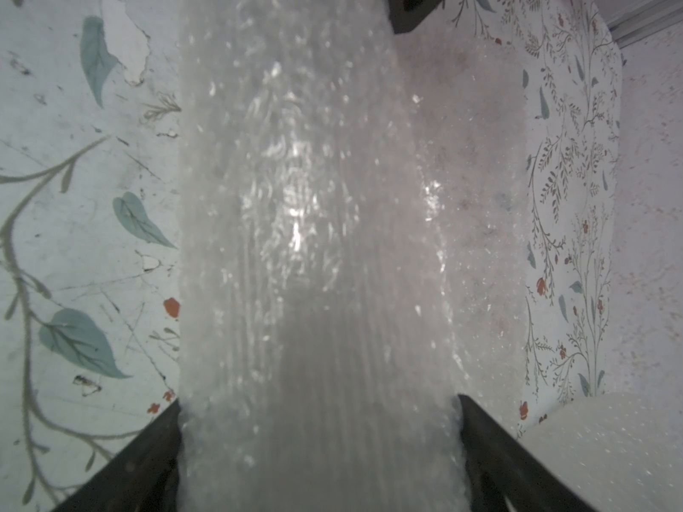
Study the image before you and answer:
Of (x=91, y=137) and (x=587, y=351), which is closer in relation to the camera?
(x=91, y=137)

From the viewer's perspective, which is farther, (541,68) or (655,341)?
(655,341)

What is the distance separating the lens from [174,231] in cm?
11.6

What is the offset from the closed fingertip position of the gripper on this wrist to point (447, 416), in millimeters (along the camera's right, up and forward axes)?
(41, -2, 4)

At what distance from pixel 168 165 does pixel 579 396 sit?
0.428 meters

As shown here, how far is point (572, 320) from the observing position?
0.325 meters

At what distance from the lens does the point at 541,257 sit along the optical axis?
0.958 feet

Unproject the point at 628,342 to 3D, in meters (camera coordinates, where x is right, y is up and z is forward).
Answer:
(0.357, -0.101, 0.383)

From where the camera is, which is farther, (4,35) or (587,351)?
(587,351)

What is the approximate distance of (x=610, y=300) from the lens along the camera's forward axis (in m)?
0.403

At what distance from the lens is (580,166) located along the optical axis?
0.355 m

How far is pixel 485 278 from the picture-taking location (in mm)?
241

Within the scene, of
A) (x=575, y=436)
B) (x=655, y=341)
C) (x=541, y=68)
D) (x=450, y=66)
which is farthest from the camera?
(x=655, y=341)

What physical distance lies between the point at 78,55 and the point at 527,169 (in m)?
0.332

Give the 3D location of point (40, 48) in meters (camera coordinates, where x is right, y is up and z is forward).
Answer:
(-0.107, 0.069, 0.093)

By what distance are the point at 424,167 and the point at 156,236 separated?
171mm

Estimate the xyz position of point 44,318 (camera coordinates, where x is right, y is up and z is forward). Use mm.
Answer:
(-103, -20, 93)

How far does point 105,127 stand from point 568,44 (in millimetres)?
473

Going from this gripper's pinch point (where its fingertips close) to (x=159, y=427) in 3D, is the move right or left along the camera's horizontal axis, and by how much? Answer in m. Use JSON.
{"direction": "left", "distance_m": 0.044}

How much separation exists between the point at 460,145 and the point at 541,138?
0.134 metres

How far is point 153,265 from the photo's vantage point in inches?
4.36

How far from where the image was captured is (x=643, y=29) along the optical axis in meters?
0.466

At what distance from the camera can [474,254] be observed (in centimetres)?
23.3

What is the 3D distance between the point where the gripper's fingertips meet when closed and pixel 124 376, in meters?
0.078

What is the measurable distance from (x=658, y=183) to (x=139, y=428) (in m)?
0.602

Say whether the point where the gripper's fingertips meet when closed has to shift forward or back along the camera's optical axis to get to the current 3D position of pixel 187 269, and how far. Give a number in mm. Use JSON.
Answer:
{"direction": "forward", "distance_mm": 21}

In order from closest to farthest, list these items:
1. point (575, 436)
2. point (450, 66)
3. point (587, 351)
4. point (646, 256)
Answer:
1. point (450, 66)
2. point (575, 436)
3. point (587, 351)
4. point (646, 256)
